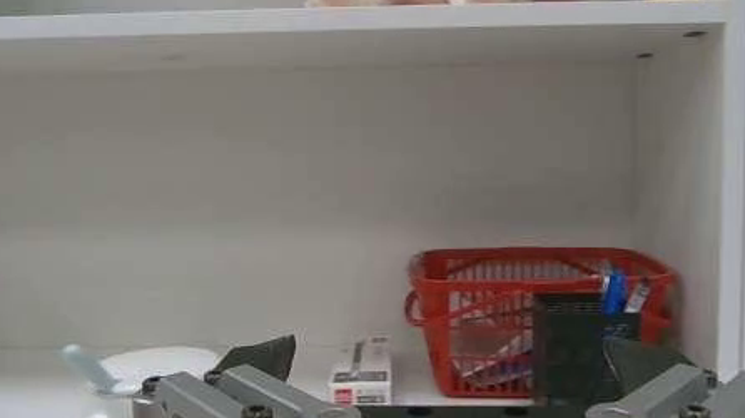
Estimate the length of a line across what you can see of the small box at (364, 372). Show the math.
Real size ≈ 5.6 cm
Endpoints: (333, 372), (391, 372)
Size in the image = 391 - 333 = 58 px
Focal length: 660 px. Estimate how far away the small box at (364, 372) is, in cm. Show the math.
Distance = focal length · real size / size in the image = 660 · 5.6 / 58 = 63.7 cm
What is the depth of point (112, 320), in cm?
77.9
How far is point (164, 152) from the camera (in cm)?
76.0
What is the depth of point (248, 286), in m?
0.772
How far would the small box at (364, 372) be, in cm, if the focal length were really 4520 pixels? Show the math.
Distance = focal length · real size / size in the image = 4520 · 5.6 / 58 = 436.4 cm
